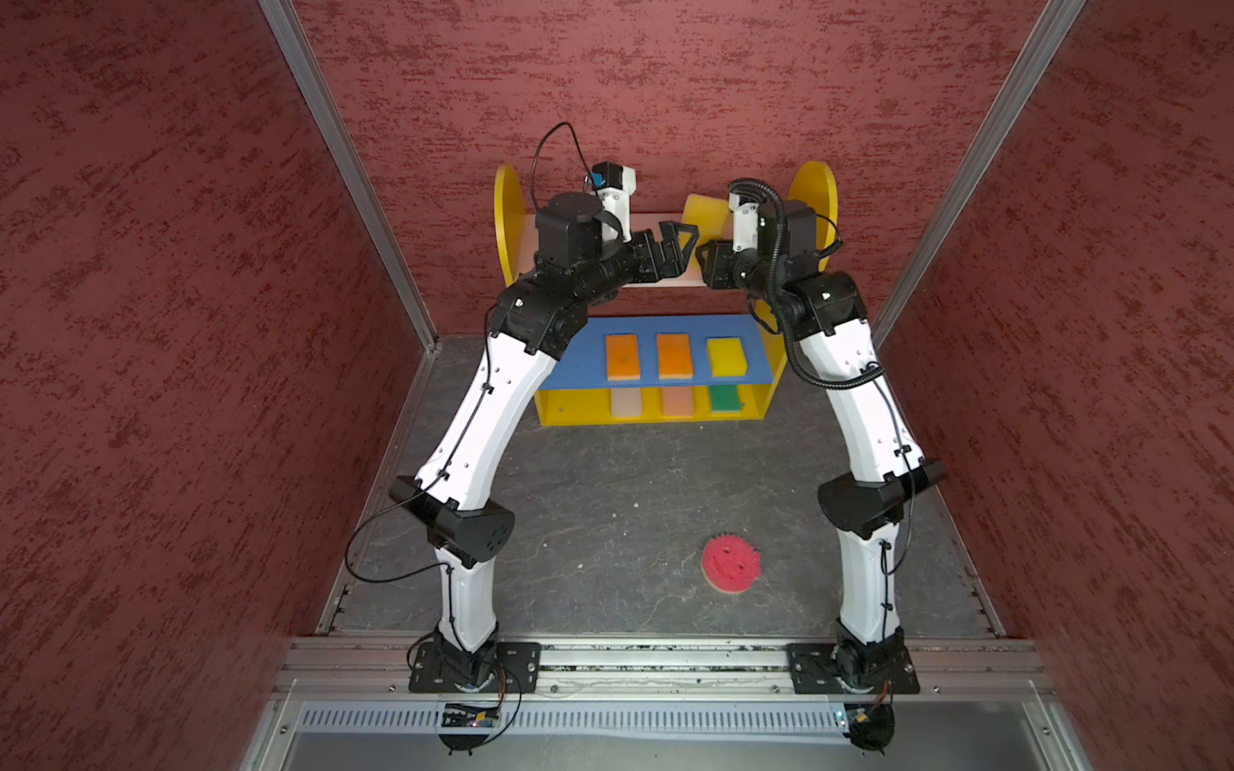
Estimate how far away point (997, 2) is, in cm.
72.4
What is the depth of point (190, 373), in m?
0.589
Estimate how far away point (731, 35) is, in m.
0.743
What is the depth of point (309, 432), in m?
0.809
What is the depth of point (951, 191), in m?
0.941
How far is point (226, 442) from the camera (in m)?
0.642
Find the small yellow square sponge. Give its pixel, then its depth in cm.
(724, 360), 97.1 cm
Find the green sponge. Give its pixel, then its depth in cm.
(724, 396), 107.9 cm
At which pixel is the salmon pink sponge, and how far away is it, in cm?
(677, 401), 105.9 cm
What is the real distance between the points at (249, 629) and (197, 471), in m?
0.261
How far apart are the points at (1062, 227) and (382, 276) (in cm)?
129.3
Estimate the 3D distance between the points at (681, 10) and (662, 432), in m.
0.765
